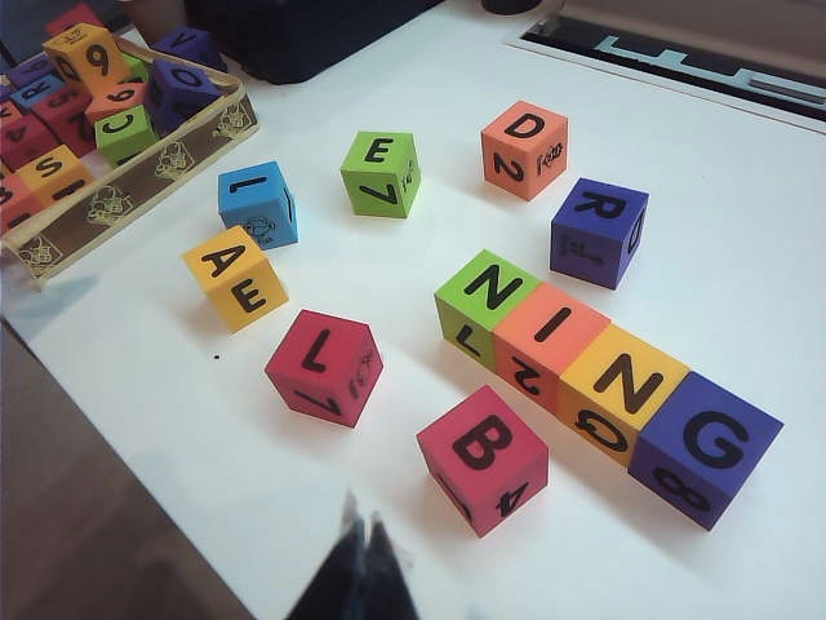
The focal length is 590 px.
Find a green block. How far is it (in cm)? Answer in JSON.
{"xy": [380, 168], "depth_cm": 47.3}
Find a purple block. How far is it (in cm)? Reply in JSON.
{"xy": [706, 438], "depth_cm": 29.7}
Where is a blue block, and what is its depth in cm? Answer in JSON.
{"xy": [256, 200], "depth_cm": 47.0}
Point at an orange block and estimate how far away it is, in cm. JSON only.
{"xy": [551, 326], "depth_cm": 35.2}
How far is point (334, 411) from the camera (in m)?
0.375
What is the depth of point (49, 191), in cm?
53.7
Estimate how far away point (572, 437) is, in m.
0.361
